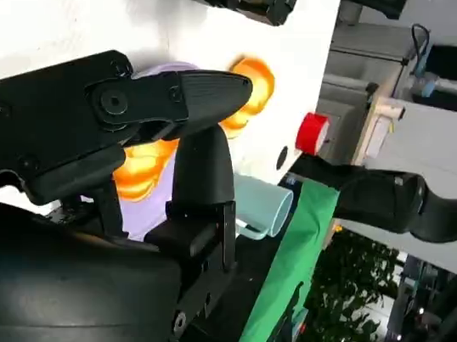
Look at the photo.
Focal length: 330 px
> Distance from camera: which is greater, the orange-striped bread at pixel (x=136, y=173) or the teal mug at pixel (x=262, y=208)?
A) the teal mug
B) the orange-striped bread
A) the teal mug
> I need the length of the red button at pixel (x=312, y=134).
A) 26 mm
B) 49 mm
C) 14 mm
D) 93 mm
D) 93 mm
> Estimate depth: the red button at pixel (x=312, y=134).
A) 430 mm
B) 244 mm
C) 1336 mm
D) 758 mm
D) 758 mm
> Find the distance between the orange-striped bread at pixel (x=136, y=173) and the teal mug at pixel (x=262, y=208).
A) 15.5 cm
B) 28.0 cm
B) 28.0 cm
